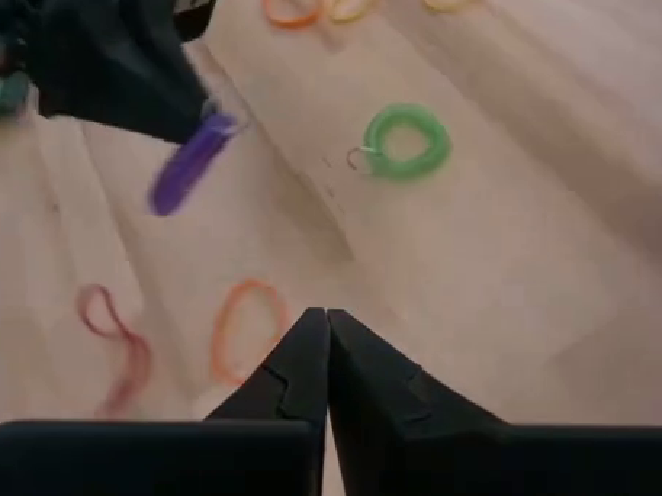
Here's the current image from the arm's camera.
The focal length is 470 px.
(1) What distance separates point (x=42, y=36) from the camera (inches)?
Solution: Relative to the camera, point (x=42, y=36) sits at a depth of 6.8 inches.
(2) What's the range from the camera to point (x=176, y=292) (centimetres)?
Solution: The range from the camera to point (x=176, y=292) is 31.5 centimetres.
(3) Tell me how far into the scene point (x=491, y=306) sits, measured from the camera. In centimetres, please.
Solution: Point (x=491, y=306) lies at roughly 24.9 centimetres from the camera.
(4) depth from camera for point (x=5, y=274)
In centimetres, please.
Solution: The range from the camera to point (x=5, y=274) is 37.7 centimetres.
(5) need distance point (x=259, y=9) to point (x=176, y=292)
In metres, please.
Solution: distance from point (x=259, y=9) to point (x=176, y=292) is roughly 0.243 metres
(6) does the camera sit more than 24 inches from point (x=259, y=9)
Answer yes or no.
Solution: no
